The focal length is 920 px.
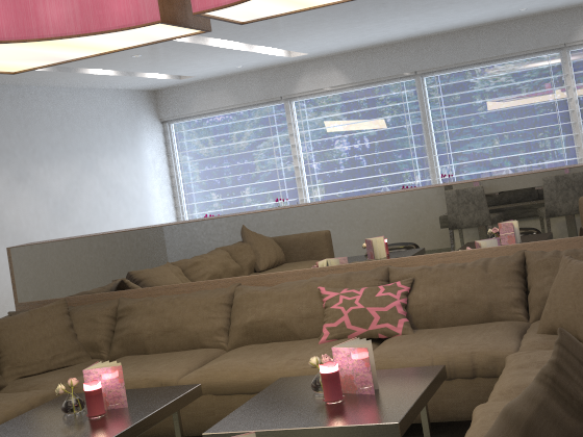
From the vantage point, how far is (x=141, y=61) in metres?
9.29

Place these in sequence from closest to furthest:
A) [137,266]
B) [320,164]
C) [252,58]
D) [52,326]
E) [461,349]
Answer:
[461,349], [52,326], [137,266], [252,58], [320,164]

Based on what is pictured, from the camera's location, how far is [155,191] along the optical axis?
39.3 feet

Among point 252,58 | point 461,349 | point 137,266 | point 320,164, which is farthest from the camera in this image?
point 320,164

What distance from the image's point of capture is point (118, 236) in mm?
5111

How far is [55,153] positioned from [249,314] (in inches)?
246

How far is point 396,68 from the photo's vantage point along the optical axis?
10998 mm

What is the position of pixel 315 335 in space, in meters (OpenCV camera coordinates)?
(0.12, 0.54, 4.34)

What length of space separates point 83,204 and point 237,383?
273 inches

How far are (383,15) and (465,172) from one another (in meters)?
3.04

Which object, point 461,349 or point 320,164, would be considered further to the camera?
point 320,164

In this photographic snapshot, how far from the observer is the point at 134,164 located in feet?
38.0

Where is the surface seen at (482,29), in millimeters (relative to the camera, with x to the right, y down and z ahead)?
(2240, -2211, 10564)

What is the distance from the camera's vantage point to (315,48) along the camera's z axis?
10333 millimetres

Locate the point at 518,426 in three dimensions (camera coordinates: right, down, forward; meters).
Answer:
(0.32, 0.29, 1.31)

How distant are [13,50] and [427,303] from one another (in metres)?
2.14

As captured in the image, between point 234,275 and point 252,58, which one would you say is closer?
point 234,275

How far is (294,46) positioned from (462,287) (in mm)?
6211

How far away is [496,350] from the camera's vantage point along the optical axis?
11.7ft

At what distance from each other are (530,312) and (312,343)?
0.98m

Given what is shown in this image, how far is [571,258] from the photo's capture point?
3.71 meters

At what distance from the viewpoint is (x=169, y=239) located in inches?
197

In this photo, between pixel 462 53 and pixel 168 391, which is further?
pixel 462 53
